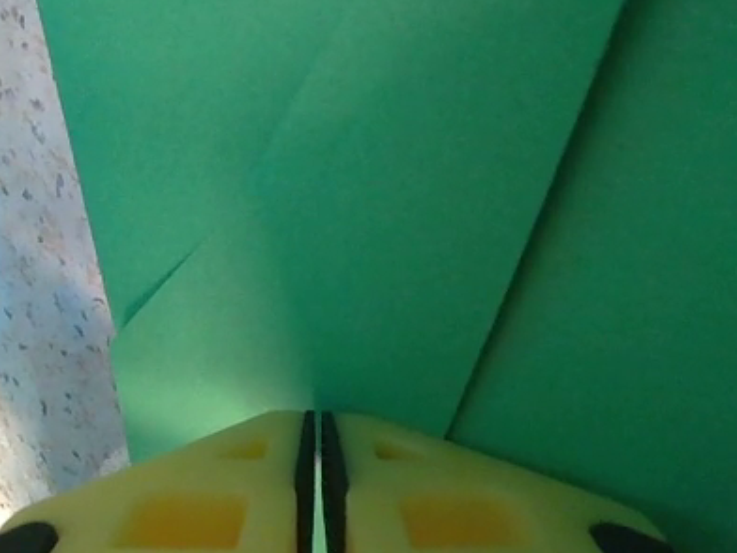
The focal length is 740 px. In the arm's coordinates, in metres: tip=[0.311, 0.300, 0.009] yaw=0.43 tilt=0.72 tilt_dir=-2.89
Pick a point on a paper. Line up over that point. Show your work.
Paper: pixel (457, 128)
Where the gripper would land: (327, 440)
Offset right in the image ≈ 0.017 m
Offset up in the image ≈ 0.045 m
Image right, in the arm's axes = (cos(yaw), sin(yaw)) = (cos(0.43), sin(0.43)) = (0.909, 0.417)
Image up, in the arm's axes = (-sin(yaw), cos(yaw)) = (-0.417, 0.909)
Move = offset right × image right + offset up × image up = 0.017 × (0.909, 0.417) + 0.045 × (-0.417, 0.909) = (-0.003, 0.048) m
Target = tip + move = (0.311, 0.300) + (-0.003, 0.048) = (0.308, 0.348) m
Distance to move = √((-0.003)² + 0.048²) = 0.048 m
Already lined up (within 0.02 m)? 0.048 ≥ 0.02, so no
